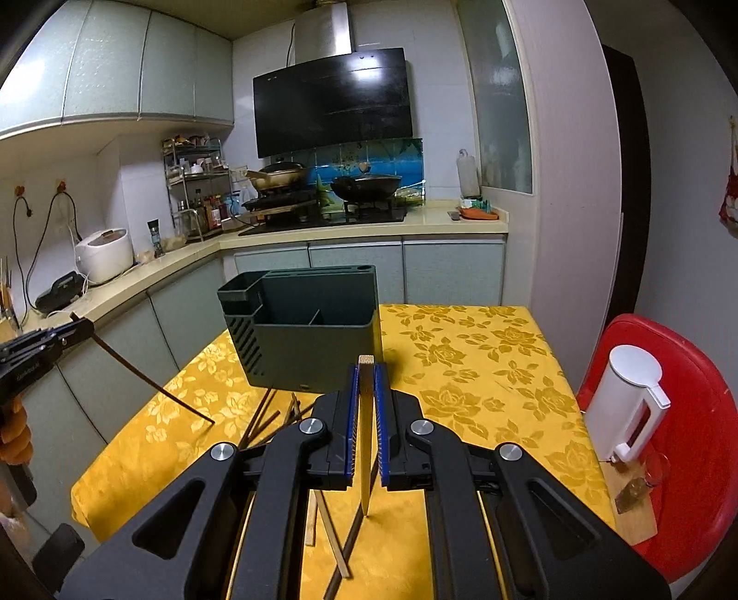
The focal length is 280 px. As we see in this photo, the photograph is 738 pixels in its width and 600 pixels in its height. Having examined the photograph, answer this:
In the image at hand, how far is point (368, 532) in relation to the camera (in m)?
0.199

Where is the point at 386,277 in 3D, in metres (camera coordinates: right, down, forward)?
(0.077, -0.097, 1.076)

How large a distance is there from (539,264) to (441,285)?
42.0cm

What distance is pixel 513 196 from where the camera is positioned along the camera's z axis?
2.698ft

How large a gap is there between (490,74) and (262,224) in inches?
50.07

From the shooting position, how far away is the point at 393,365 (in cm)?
43.9

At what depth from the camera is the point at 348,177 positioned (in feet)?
3.487

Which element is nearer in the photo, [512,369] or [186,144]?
[512,369]

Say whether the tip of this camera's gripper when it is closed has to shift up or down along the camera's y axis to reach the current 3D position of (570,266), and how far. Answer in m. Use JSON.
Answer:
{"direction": "up", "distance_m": 0.144}

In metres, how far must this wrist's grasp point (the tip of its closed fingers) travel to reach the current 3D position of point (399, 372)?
0.305

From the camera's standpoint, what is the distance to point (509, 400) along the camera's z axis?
1.090 ft

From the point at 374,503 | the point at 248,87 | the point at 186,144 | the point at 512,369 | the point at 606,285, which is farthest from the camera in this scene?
the point at 248,87

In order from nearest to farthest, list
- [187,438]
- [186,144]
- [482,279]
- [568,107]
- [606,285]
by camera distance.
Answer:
[187,438] < [568,107] < [606,285] < [482,279] < [186,144]

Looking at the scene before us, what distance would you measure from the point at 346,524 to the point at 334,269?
30.0 cm

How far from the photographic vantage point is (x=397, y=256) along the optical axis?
3.397ft

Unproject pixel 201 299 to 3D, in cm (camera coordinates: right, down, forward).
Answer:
(-69.1, -1.6, 105.1)

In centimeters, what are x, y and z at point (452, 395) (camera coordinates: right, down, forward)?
(11.8, 12.6, 36.2)

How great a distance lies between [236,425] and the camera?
33.3cm

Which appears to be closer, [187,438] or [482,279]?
[187,438]

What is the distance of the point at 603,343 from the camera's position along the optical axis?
53.7 cm

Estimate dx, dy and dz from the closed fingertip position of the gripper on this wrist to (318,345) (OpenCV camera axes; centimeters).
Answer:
(-6.1, 1.7, 22.2)

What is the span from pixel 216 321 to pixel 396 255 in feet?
2.731

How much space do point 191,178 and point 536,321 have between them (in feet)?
5.499

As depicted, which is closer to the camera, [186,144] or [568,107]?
[568,107]

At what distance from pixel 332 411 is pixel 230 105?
6.449ft

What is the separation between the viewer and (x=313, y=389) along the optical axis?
0.390 m

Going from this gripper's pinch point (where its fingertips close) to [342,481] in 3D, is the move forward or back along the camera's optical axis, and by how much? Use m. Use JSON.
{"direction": "back", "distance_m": 0.071}
